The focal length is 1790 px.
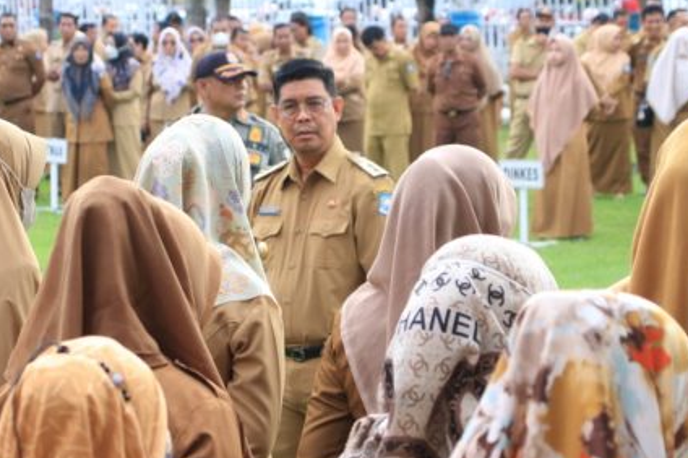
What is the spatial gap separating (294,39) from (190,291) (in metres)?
15.4

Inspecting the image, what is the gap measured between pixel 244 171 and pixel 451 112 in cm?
1103

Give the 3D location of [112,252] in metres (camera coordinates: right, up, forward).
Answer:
(-0.47, -0.05, 3.65)

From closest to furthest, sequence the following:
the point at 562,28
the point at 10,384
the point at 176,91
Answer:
the point at 10,384, the point at 176,91, the point at 562,28

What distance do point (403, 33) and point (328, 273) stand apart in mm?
16242

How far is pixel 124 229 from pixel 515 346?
45.6 inches

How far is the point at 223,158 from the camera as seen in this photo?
5181 mm

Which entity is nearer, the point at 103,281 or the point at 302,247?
the point at 103,281

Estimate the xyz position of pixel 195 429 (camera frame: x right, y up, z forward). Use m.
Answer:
(-0.30, -0.40, 3.57)

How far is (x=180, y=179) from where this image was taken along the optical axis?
511 cm

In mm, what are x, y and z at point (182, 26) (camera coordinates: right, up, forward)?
(-2583, 3235, 28487)

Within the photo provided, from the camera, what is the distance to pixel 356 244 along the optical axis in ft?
20.1

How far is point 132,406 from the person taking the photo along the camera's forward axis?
2837 mm

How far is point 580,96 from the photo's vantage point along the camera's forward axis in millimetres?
15244

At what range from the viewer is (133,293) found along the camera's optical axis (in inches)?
146

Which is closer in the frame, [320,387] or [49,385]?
[49,385]

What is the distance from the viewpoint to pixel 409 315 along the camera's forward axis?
3.47 meters

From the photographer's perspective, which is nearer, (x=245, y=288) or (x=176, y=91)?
(x=245, y=288)

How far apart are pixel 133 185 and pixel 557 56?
12111 mm

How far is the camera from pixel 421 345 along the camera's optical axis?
3.42 m

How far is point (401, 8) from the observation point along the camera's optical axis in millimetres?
33291

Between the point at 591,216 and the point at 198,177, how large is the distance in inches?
406

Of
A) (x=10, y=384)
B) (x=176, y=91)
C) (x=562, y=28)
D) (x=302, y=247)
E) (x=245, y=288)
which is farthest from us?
(x=562, y=28)
